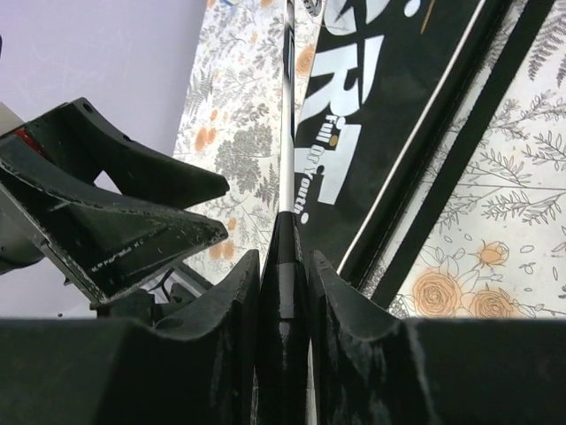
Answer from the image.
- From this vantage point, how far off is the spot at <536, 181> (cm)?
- 23.7 centimeters or so.
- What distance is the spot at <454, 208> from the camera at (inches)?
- Roughly 10.9 inches.
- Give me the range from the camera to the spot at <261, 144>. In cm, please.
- 49.4 centimeters, roughly.
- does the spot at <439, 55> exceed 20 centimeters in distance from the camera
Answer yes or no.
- yes
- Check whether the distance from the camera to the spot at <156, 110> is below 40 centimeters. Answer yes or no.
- no
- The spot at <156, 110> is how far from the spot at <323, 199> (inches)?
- Estimated: 22.0 inches.
